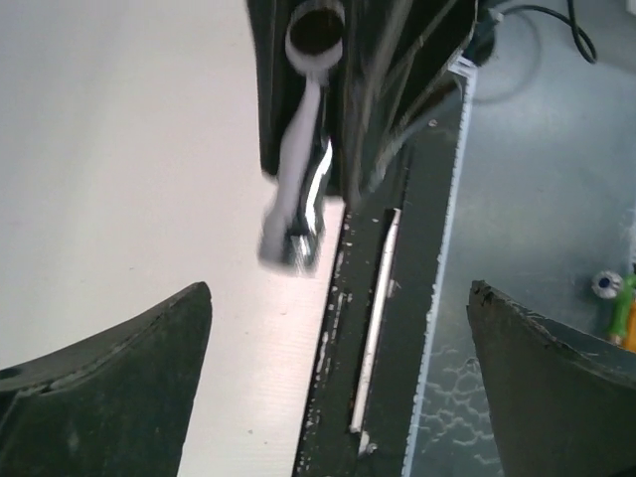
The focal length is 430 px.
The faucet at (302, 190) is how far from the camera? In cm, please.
I'd say 13.1 cm.

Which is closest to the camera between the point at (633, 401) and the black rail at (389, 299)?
That would be the point at (633, 401).

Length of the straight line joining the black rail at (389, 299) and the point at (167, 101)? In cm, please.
I get 27.9 cm.

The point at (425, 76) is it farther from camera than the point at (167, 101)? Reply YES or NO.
NO.

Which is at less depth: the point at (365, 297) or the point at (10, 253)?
The closer one is the point at (10, 253).

